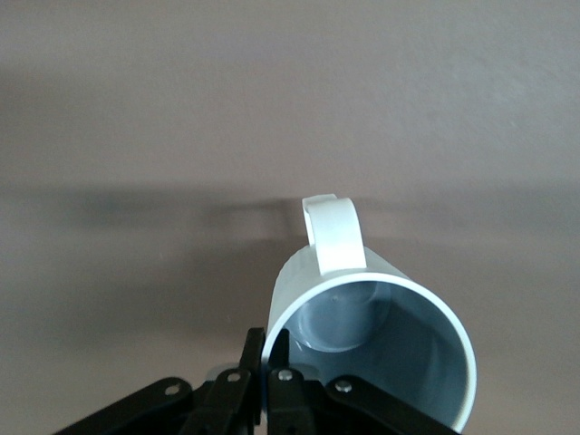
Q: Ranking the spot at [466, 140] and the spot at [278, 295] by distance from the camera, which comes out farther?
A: spot at [466, 140]
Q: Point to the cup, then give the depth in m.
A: [376, 340], 0.205 m
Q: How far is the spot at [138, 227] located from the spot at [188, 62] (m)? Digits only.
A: 0.116
